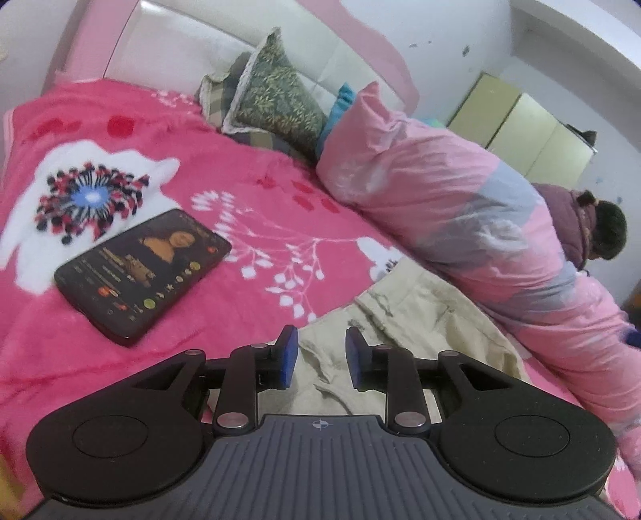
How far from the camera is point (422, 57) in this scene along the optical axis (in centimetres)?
119.6

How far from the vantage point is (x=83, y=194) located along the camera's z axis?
200mm

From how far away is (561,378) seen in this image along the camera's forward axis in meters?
0.530

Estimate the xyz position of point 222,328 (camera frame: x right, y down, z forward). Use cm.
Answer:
(-6.8, 4.4, 19.6)

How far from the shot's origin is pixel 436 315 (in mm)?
385

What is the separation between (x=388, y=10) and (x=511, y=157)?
4.348 ft

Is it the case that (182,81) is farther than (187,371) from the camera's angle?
Yes

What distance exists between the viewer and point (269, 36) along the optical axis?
55.7 centimetres

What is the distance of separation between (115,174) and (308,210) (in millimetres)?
310

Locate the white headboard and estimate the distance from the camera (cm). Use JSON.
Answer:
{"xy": [192, 52], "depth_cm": 51.7}

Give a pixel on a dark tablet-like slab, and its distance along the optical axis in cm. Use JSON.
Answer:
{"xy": [140, 276], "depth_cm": 17.9}

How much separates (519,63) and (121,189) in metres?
2.947

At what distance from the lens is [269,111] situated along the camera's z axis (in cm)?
55.4

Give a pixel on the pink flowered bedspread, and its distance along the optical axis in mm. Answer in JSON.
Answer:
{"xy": [248, 192], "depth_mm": 403}

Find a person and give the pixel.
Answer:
(589, 224)

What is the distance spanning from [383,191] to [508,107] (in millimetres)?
1828

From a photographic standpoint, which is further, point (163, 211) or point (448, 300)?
point (448, 300)

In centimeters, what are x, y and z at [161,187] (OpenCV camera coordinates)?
(-17.0, -8.1, 28.0)

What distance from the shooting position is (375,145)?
53.6 cm

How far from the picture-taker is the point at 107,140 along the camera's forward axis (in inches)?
10.94

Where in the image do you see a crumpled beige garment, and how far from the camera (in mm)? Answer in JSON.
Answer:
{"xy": [405, 320], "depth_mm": 340}

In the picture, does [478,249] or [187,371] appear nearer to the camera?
[187,371]
